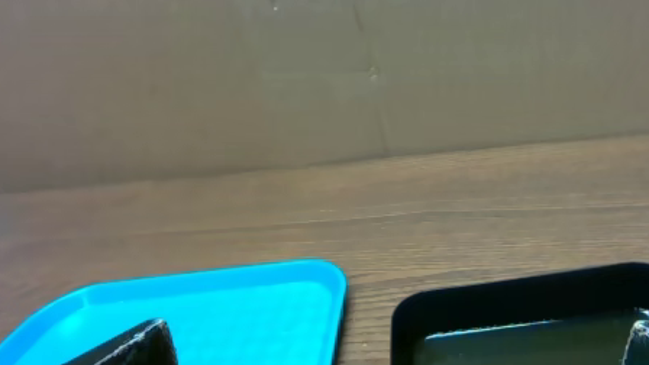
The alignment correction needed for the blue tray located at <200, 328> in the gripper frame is 17 centimeters left and 21 centimeters down.
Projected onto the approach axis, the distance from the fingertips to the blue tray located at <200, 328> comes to 23 centimeters.
